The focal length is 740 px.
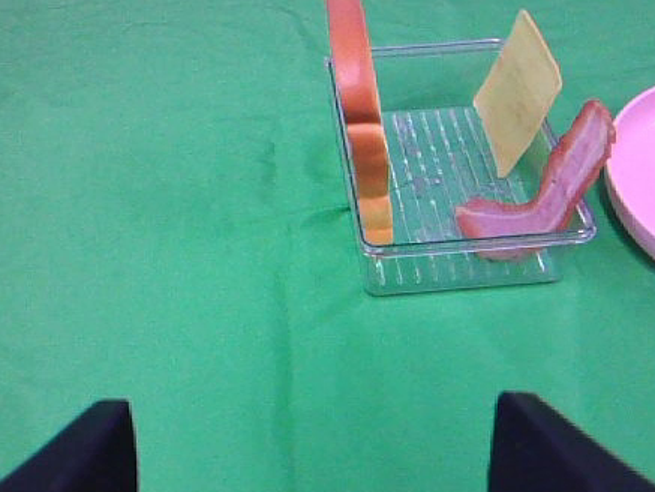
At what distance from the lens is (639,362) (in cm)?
41.8

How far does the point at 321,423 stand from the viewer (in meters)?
0.39

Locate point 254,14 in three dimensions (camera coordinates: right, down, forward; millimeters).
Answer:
(-64, -202, 647)

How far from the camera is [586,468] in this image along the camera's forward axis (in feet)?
0.30

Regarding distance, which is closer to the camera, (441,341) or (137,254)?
(441,341)

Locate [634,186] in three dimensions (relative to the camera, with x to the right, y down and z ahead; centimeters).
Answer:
(20.2, -3.9, 49.6)

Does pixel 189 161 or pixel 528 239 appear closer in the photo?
pixel 528 239

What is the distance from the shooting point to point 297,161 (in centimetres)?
52.5

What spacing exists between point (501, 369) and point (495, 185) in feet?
0.48

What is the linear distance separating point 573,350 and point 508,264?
66 mm

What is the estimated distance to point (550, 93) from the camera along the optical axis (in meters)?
0.46

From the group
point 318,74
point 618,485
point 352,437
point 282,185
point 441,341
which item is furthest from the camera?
point 318,74

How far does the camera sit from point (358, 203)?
1.440 ft

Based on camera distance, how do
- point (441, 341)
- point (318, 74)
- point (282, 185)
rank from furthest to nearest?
1. point (318, 74)
2. point (282, 185)
3. point (441, 341)

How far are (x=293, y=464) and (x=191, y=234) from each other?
17.2 centimetres

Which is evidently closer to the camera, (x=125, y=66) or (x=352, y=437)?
(x=352, y=437)

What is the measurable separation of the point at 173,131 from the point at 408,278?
0.21 metres

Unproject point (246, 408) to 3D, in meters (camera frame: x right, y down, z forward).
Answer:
(-0.043, 0.087, 0.395)

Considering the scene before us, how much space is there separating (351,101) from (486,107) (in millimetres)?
189

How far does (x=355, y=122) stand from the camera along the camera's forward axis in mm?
396

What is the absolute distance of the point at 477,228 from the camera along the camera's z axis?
1.560ft

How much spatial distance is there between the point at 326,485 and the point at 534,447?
284 mm

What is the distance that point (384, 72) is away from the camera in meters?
0.56
